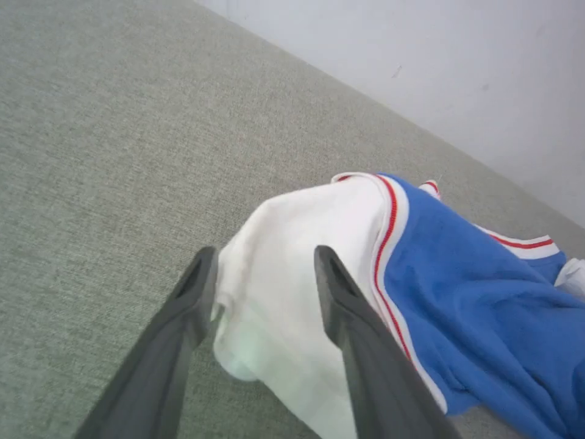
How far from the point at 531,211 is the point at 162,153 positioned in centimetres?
41.6

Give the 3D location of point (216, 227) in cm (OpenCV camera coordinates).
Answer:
(-3.9, 0.4, 15.6)

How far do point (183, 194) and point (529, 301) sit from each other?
0.22 metres

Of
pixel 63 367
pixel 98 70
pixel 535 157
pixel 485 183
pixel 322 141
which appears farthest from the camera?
pixel 535 157

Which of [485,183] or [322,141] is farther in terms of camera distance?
[485,183]

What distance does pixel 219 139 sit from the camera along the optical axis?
0.618 ft

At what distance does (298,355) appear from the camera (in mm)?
128

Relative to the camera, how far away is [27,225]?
120mm

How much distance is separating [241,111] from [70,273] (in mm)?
147

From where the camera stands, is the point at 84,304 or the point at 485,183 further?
the point at 485,183

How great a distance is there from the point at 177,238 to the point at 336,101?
21.5 cm

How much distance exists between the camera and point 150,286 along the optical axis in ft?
0.43

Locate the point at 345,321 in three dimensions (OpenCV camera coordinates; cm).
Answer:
(1.4, 2.7, 8.3)

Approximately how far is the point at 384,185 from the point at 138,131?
14.1 cm

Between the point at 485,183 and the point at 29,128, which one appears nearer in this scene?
the point at 29,128

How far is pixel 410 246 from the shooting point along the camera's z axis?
176 millimetres

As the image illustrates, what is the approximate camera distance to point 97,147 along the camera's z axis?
149 millimetres

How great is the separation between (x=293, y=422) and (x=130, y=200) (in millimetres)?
126

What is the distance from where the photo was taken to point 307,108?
256 mm

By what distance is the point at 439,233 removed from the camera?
0.591 feet

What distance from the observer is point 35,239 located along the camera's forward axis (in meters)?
0.12

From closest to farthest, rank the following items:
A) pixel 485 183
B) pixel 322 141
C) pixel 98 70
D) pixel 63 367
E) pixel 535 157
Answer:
pixel 63 367 → pixel 98 70 → pixel 322 141 → pixel 485 183 → pixel 535 157

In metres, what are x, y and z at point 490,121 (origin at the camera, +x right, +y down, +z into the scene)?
(0.318, -0.157, 0.489)
